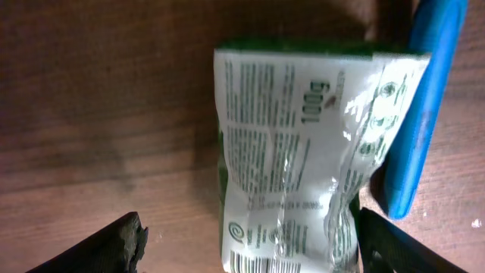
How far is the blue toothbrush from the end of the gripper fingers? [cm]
About 9.1 centimeters.

